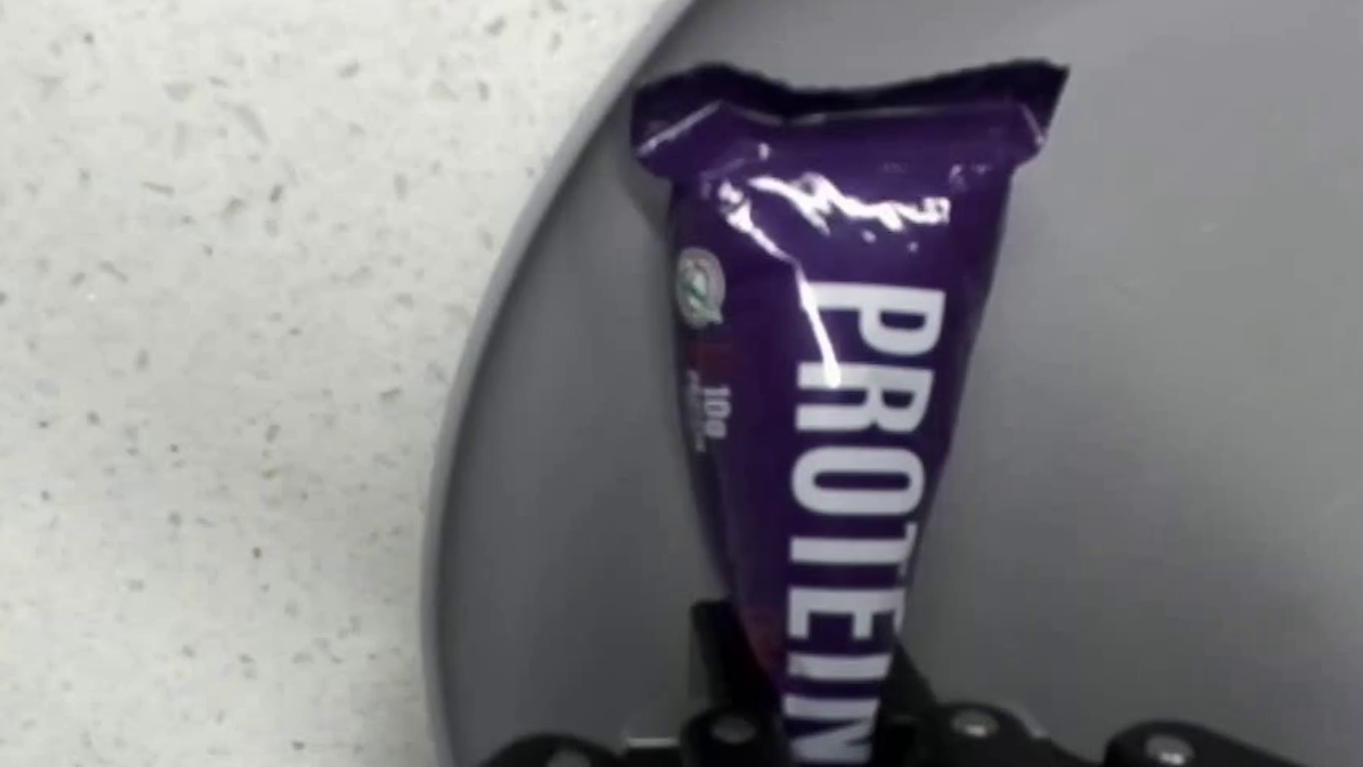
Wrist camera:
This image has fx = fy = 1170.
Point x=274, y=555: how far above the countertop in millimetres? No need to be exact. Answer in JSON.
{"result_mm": 0}
